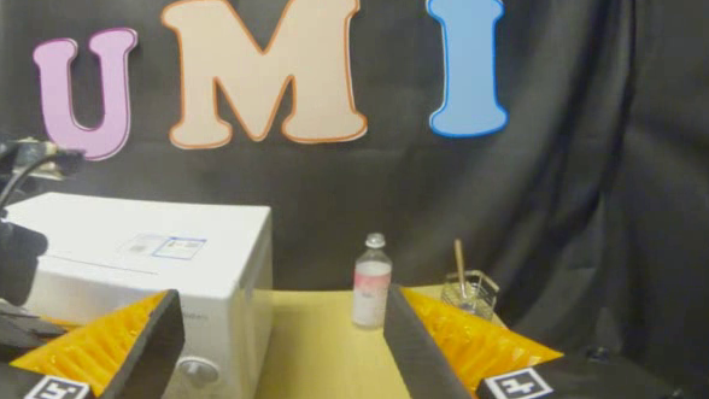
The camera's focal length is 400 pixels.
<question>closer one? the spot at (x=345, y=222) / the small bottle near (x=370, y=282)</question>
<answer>small bottle near (x=370, y=282)</answer>
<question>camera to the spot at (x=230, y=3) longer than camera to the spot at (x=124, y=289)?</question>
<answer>Yes.</answer>
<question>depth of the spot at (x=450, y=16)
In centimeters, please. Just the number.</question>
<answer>61.7</answer>
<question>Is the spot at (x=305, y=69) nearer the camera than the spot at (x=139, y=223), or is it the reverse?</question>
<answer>spot at (x=139, y=223)</answer>
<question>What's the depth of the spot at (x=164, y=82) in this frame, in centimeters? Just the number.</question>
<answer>63.0</answer>
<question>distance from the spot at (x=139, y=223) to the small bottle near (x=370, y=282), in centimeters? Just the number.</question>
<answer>37.0</answer>
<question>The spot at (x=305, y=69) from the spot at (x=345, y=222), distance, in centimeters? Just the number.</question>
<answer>32.9</answer>
